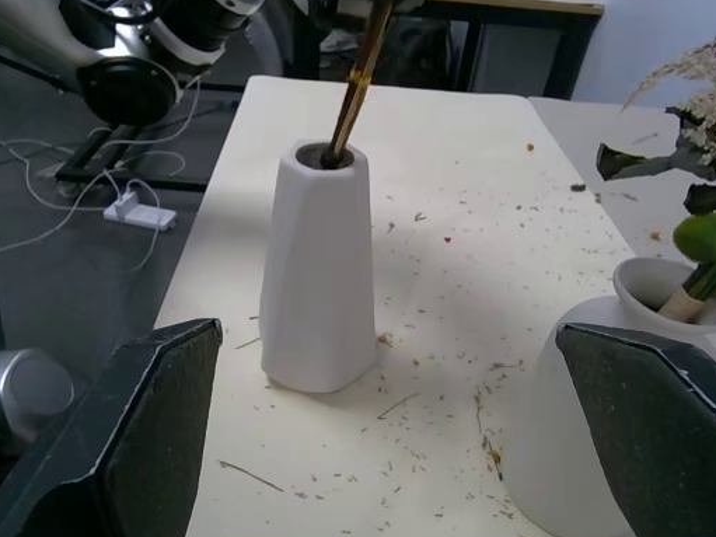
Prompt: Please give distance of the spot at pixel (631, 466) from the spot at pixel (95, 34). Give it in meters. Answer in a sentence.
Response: My estimate is 0.420 m.

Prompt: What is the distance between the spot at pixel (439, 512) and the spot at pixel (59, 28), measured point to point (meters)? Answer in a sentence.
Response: They're about 0.382 m apart.

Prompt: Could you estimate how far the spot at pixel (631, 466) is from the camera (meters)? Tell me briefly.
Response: Approximately 0.082 m.

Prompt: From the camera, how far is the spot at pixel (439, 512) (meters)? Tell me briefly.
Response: Roughly 0.279 m.

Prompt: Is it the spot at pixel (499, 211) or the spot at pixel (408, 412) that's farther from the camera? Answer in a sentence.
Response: The spot at pixel (499, 211) is further.

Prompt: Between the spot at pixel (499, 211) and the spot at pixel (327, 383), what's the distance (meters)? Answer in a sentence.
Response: They're about 0.289 m apart.

